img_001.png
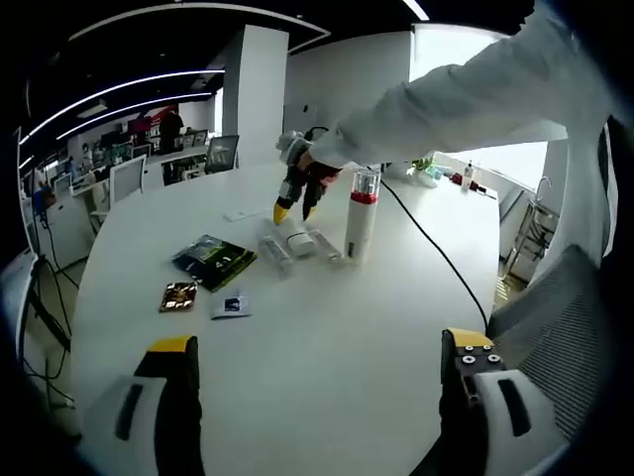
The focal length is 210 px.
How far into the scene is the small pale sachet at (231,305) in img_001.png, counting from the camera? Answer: 10.6 in
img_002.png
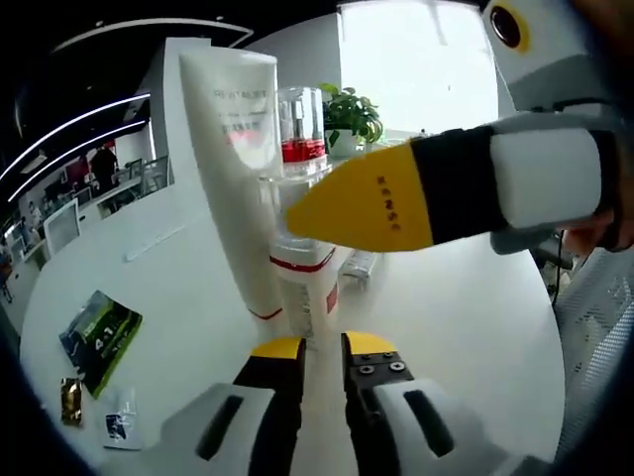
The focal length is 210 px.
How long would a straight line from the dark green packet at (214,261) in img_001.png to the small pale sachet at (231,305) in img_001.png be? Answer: 4.7 in
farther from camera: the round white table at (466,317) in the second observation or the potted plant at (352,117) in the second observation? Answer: the potted plant
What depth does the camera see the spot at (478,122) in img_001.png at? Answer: 6.6 in
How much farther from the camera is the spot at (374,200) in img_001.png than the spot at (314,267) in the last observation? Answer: 9.3 in
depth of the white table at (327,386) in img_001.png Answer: 7.3 in
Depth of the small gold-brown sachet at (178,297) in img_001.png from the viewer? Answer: 10.5 in
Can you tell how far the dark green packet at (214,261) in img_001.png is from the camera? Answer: 13.8 in
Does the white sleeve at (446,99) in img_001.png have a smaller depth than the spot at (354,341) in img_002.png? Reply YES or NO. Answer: NO
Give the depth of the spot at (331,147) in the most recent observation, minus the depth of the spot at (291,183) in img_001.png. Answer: 17.0 in
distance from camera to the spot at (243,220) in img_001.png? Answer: 19.6 in
